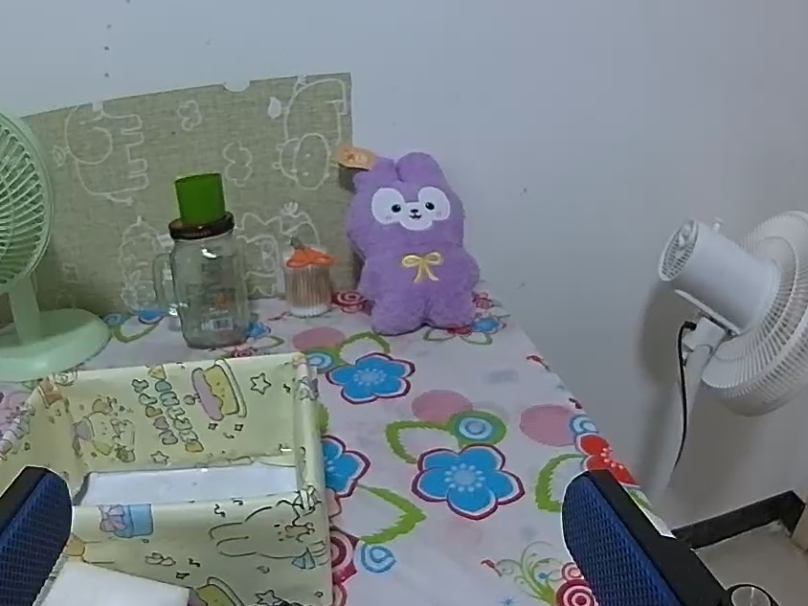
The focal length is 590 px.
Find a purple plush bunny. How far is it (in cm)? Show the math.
Position in the image: (419, 277)
Endpoints: (361, 255), (463, 234)
Apparent size = √((463 − 361)² + (255 − 234)²) = 104 px
Physical size ≈ 11.9 cm
Depth = focal length × physical size ÷ apparent size = 590 × 11.9 ÷ 104 = 67.5 cm
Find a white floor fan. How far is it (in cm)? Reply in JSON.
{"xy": [771, 294], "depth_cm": 59.1}
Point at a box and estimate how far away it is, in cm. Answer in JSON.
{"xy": [223, 441], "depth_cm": 41.8}
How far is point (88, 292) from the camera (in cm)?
76.8
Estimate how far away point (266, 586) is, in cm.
28.9
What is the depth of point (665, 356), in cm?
85.2
